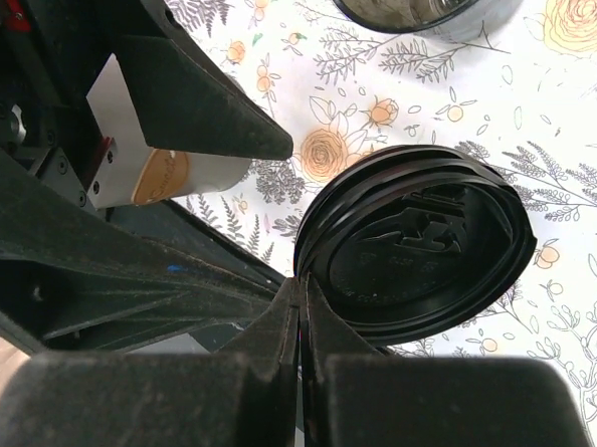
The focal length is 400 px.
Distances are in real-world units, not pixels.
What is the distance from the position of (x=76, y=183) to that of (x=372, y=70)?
0.195 m

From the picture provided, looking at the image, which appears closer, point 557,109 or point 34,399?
point 34,399

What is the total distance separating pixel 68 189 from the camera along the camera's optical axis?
145mm

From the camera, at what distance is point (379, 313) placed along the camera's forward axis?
6.81 inches

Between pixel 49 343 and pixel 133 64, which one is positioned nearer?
pixel 49 343

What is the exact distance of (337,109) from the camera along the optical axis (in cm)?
28.4

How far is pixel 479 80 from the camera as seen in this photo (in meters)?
0.229

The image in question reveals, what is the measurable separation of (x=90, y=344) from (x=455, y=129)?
0.222 m

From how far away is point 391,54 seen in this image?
0.837 ft

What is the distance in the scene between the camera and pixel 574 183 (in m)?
0.210

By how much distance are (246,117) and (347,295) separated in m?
0.096

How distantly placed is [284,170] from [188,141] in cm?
12.4

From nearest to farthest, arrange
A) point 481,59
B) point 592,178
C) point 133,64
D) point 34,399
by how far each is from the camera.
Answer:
point 34,399, point 133,64, point 592,178, point 481,59

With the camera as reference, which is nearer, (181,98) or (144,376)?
(144,376)

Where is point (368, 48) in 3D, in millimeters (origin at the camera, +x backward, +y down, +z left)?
(-263, -116, -46)

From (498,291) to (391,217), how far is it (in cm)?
6.2

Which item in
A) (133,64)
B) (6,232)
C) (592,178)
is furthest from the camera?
(592,178)

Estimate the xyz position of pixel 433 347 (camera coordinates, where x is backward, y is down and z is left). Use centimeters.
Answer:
(-27.2, 8.7, -9.5)

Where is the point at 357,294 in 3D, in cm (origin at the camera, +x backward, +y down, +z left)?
(-17.0, 3.1, -2.6)

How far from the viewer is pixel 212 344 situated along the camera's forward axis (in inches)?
16.09

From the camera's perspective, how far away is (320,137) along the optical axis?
29.5 centimetres

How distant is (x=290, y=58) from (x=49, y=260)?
24.9 cm

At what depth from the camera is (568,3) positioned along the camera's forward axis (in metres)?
0.200
